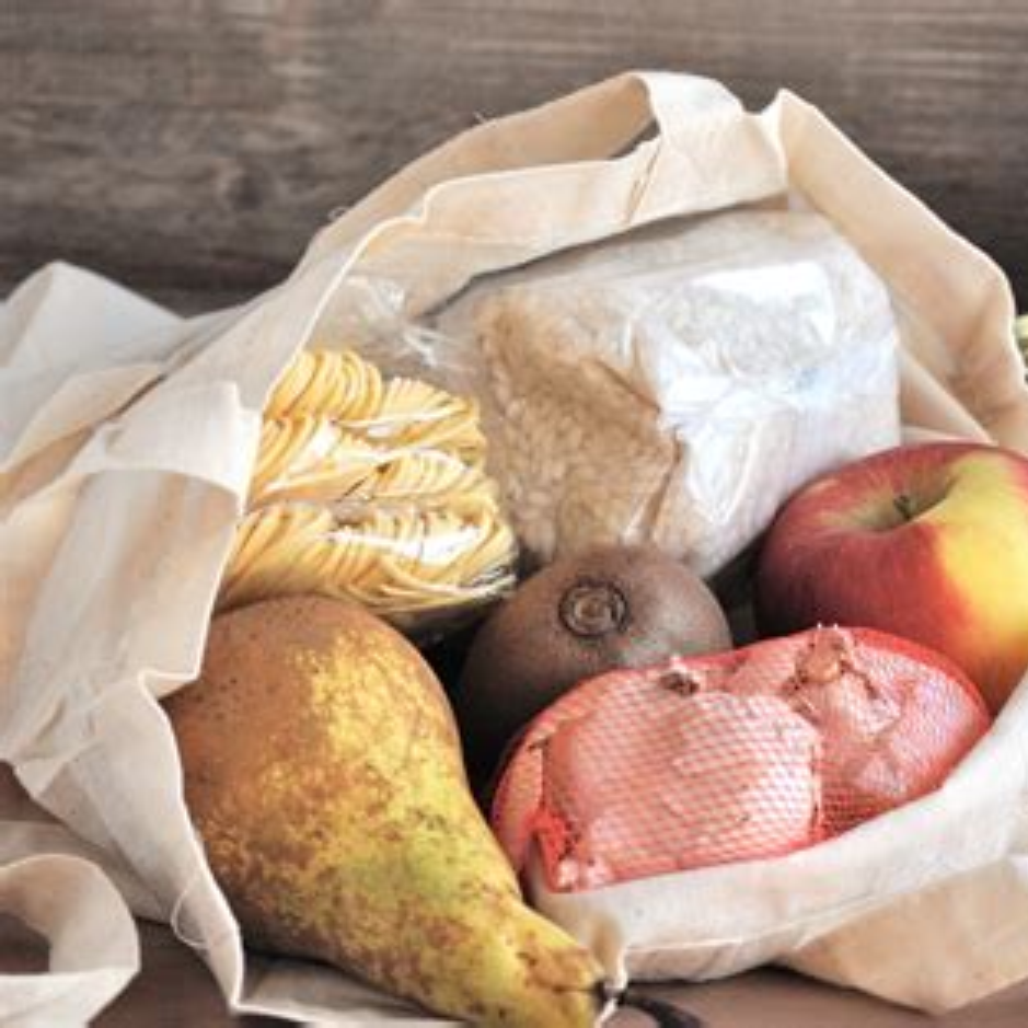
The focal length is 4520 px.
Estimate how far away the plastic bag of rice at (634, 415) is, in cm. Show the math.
Opposite edges: (434, 366), (899, 366)
Physical span ≈ 9.4 cm
Span in pixels = 899 - 434 = 465 px
Distance from the camera = focal length × physical span / span in pixels = 4520 × 9.4 / 465 = 91.4 cm
